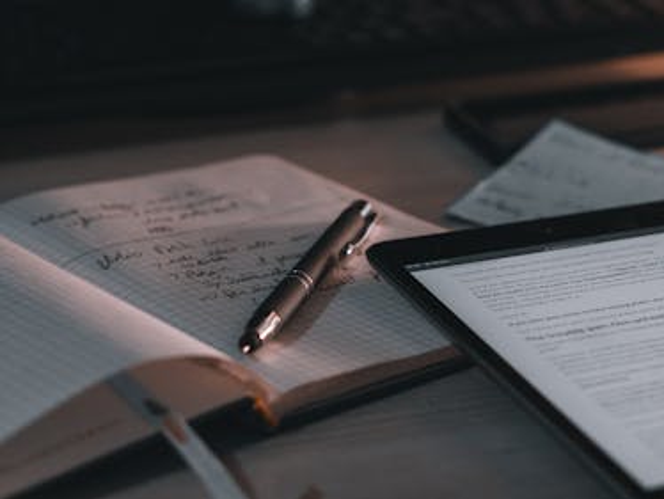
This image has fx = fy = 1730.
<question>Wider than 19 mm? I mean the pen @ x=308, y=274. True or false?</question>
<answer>false</answer>
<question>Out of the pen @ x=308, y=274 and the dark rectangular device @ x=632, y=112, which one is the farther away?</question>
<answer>dark rectangular device</answer>
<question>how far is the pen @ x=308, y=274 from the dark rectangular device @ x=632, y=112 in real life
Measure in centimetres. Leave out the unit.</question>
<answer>22.1</answer>
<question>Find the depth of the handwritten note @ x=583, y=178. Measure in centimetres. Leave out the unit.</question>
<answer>68.5</answer>
